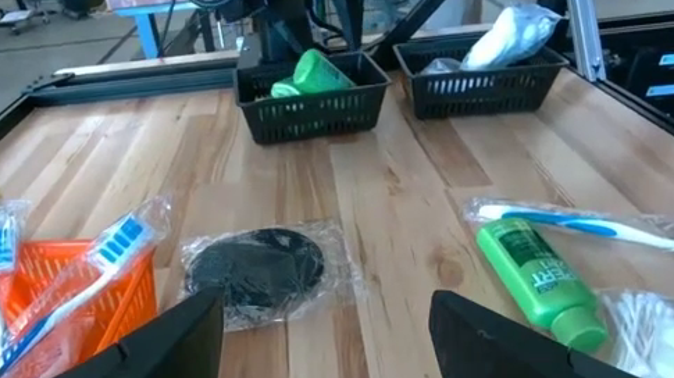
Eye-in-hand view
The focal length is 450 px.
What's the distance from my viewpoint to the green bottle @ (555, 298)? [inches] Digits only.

9.8

